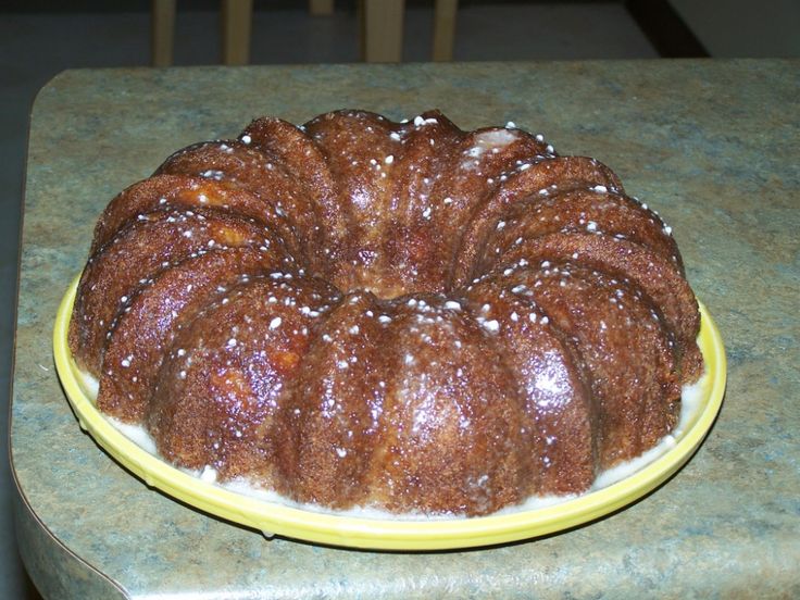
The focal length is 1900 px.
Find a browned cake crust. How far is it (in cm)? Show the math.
Location: (387, 315)
Opposite edges: (78, 294), (696, 333)
Span in pixels = √((696 - 78)² + (333 - 294)²) = 619 px
Physical span ≈ 25.6 cm
Distance = focal length × physical span / span in pixels = 1900 × 25.6 / 619 = 78.6 cm
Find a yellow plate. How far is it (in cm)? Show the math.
Location: (390, 529)
Opposite edges: (80, 426), (662, 480)
Span in pixels = √((662 - 80)² + (480 - 426)²) = 584 px
Physical span ≈ 22.8 cm
Distance = focal length × physical span / span in pixels = 1900 × 22.8 / 584 = 74.2 cm
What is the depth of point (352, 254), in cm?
88.1
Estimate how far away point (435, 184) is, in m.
0.872
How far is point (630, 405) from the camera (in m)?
0.778
